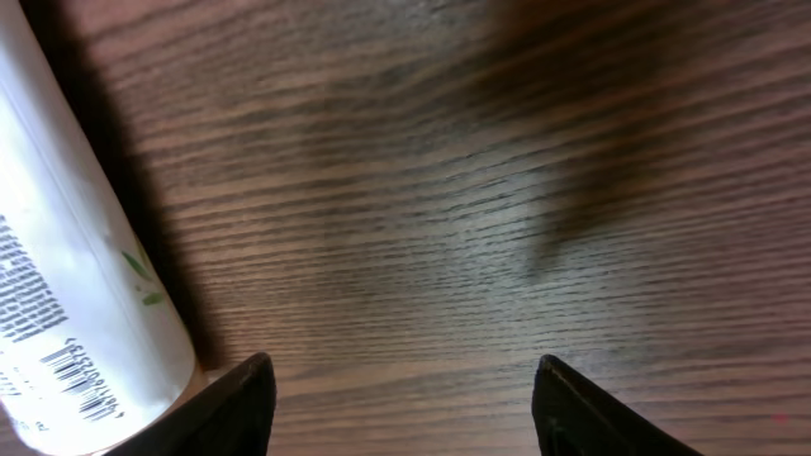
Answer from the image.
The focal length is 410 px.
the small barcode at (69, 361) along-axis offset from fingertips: 6 millimeters
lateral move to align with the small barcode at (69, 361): left by 83 millimeters
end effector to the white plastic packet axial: 9 millimeters
